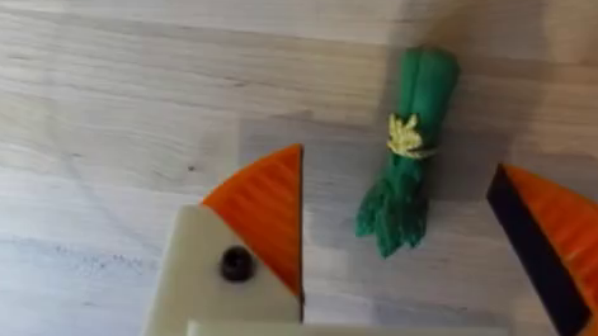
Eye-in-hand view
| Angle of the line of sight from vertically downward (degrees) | 22° |
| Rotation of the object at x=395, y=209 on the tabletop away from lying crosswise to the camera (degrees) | 84° |
